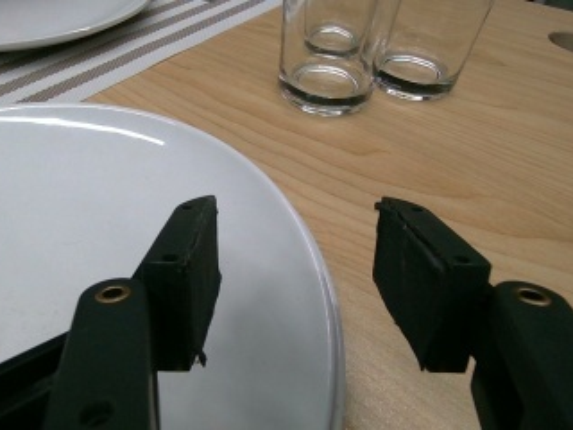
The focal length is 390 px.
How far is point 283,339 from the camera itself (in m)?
0.113

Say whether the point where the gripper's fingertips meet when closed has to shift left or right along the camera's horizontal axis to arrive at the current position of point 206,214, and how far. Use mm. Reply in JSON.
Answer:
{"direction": "left", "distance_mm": 21}

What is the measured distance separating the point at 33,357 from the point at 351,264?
113mm

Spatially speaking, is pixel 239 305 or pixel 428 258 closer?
pixel 428 258

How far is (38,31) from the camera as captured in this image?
254 millimetres

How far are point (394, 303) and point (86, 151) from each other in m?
0.140

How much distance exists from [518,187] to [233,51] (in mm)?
195

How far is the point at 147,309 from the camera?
0.064 m

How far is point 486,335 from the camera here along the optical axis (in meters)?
0.071

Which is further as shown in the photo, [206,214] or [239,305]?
[239,305]

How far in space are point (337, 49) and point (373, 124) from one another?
0.048m

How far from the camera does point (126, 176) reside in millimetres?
159

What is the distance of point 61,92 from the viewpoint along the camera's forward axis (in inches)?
8.47

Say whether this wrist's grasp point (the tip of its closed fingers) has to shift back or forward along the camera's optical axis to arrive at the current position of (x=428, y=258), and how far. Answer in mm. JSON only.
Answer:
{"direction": "back", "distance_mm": 36}

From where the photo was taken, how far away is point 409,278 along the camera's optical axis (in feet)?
0.276

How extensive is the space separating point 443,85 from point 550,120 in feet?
0.226

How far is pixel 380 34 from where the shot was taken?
0.644ft

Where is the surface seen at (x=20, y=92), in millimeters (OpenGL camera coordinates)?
(-151, 70, -211)

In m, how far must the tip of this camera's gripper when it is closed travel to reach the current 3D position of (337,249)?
0.048

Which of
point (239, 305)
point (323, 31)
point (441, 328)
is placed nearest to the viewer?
point (441, 328)

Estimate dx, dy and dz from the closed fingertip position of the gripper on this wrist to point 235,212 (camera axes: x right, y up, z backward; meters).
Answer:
(-0.022, 0.008, -0.032)

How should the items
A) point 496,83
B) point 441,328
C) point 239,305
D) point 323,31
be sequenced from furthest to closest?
point 496,83, point 323,31, point 239,305, point 441,328

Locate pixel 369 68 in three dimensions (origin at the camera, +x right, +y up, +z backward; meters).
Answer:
(0.044, 0.077, -0.209)

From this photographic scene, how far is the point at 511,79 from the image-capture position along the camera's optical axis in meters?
0.278

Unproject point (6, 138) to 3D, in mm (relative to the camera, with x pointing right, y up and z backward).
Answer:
(-118, 32, -157)

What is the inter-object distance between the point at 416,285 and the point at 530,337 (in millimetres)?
25

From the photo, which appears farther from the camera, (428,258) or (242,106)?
(242,106)
